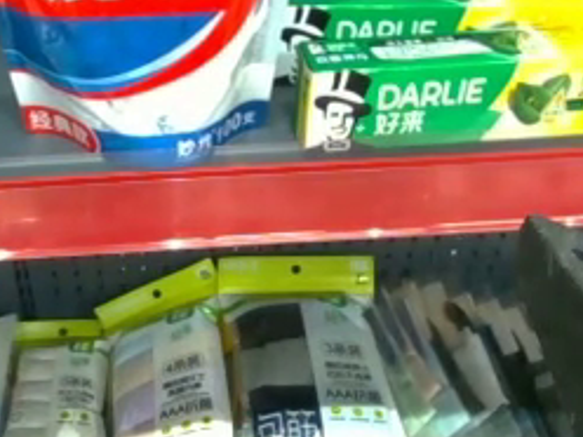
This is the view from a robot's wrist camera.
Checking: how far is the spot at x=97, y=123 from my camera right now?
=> About 353 millimeters from the camera.
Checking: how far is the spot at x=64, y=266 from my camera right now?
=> About 785 millimeters from the camera.
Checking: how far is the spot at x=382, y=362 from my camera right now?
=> About 763 millimeters from the camera.
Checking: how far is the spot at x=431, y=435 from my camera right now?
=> About 758 millimeters from the camera.
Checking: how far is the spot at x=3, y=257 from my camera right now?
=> About 358 millimeters from the camera.
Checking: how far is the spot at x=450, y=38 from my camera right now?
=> About 404 millimeters from the camera.
